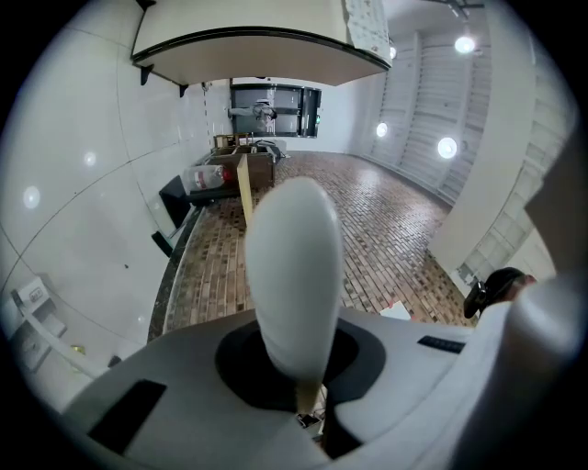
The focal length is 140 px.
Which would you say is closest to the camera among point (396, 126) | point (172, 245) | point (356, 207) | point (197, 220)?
point (172, 245)

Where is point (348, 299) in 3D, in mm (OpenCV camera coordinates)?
(340, 433, 801)

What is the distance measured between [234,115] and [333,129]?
374.9cm

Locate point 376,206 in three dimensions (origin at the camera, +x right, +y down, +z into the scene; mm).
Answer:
(1158, -374, 1805)

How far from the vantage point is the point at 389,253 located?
1.114 meters

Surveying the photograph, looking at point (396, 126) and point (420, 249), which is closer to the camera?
point (420, 249)

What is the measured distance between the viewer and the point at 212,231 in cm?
119.6

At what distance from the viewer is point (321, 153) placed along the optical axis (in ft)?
15.728

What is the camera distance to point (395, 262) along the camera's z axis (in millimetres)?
1038

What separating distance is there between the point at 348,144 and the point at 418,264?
6027 millimetres

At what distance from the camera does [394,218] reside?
160.0cm

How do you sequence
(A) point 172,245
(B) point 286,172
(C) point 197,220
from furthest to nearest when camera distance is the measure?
(B) point 286,172
(C) point 197,220
(A) point 172,245

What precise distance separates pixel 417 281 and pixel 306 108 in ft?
19.369

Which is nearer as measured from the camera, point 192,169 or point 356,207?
point 192,169

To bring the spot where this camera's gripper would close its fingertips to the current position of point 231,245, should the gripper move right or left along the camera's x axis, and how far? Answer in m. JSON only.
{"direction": "left", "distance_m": 0.541}

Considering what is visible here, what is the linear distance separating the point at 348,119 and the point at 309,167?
3.868 m

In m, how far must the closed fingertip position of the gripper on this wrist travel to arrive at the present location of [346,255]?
1.070

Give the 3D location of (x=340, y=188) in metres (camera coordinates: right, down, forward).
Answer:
(0.743, -0.720, 2.172)

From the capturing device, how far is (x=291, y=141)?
4.764 m

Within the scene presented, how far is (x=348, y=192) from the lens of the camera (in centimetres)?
208.5

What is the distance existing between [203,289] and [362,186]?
2.716m

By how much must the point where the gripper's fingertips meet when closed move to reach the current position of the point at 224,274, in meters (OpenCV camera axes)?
(-0.501, 0.240, 0.775)

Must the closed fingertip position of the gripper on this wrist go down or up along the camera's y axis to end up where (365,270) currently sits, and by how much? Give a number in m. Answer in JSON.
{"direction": "down", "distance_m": 0.241}

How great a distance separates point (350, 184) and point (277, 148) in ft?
5.783

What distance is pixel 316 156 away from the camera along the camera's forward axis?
13.996 feet

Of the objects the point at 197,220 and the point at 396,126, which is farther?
the point at 396,126

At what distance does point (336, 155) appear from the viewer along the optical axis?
4831 mm
